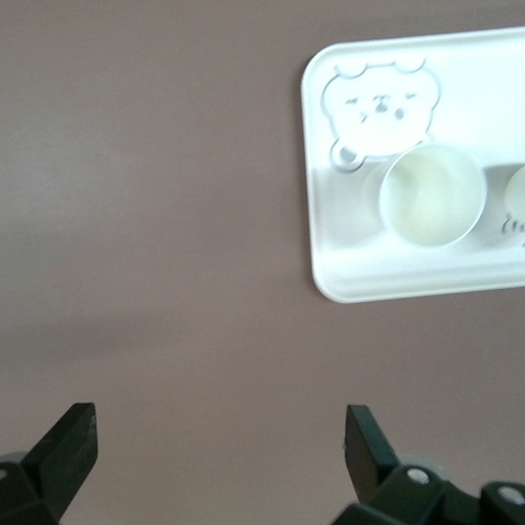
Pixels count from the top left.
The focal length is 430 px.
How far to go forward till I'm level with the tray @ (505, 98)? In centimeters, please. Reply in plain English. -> 21.9 cm.
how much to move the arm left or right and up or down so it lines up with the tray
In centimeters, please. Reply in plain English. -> I'd say 23.4 cm to the right and 19.0 cm up.
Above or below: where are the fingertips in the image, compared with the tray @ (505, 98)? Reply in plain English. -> The fingertips appear below the tray @ (505, 98) in the image.
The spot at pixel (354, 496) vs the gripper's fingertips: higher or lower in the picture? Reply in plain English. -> The spot at pixel (354, 496) is lower in the picture.
